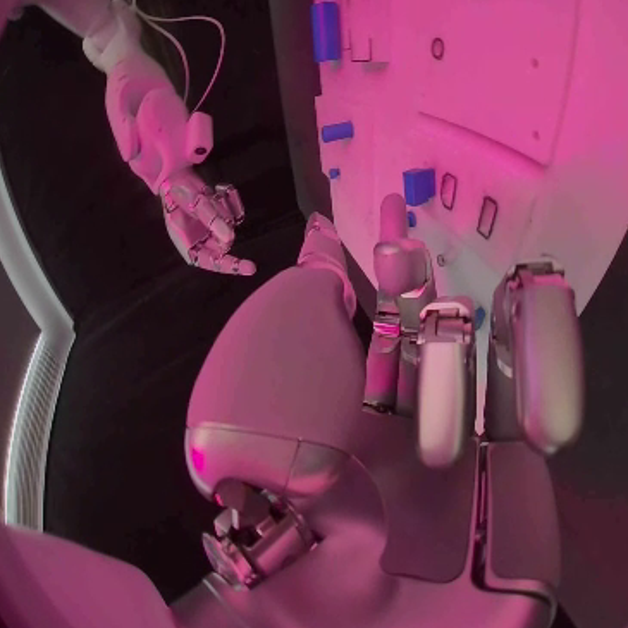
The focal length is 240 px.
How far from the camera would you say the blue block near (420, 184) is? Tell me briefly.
The camera is 6 inches from the blue block near (420, 184).
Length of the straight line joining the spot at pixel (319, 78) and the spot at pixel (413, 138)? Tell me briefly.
Estimated: 9 inches.
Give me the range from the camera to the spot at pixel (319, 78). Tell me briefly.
It's roughly 11 inches from the lens.
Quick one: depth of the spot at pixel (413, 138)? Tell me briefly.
Depth: 6 inches.
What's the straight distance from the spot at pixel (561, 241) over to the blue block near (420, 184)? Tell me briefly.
Around 4 inches.
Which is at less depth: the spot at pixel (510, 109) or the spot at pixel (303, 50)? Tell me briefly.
The nearer one is the spot at pixel (510, 109).
